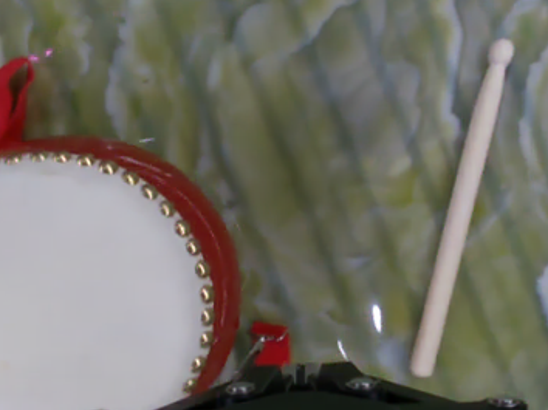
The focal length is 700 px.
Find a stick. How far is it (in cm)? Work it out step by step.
Location: (462, 209)
Edges: (419, 377), (503, 39)
Size in the image = sqrt((503 - 419)**2 + (377 - 39)**2) = 348 px
Actual size ~ 22.7 cm
Depth = focal length * actual size / size in the image = 700 * 22.7 / 348 = 45.7 cm
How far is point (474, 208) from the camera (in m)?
0.468
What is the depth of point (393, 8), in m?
0.459
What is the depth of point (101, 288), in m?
0.357
